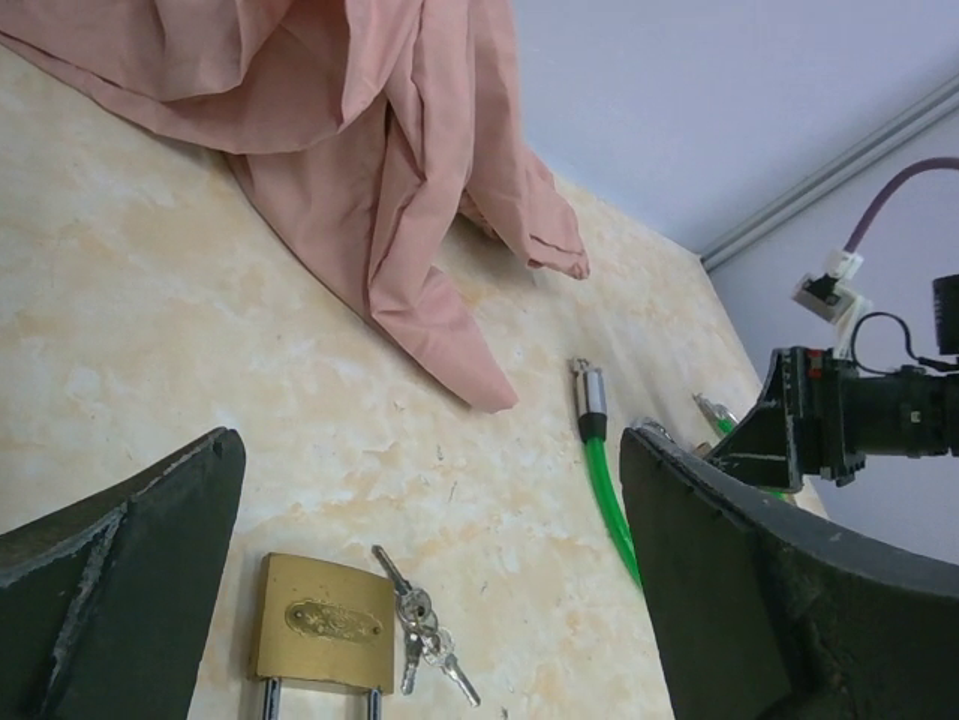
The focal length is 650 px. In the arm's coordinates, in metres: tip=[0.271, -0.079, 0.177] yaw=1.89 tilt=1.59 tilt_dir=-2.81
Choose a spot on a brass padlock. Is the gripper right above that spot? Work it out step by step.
Brass padlock: at (324, 623)
Spot straight below the gripper: (178, 639)
Gap right in the image: about 0.055 m
Gap up in the image: about 0.014 m
Image right, in the arm's axes = (cos(yaw), sin(yaw)) = (cos(1.89), sin(1.89)) = (-0.314, 0.949)
Image up, in the arm's axes = (-sin(yaw), cos(yaw)) = (-0.949, -0.314)
Move = gap right * image right + gap up * image up = 0.055 * (-0.314, 0.949) + 0.014 * (-0.949, -0.314) = (-0.031, 0.048) m
Goal = tip + move = (0.271, -0.079) + (-0.031, 0.048) = (0.240, -0.031) m
Length of the move = sqrt((-0.031)^2 + 0.048^2) = 0.057 m
Lined up (within 0.02 m)? 0.057 >= 0.02, so no
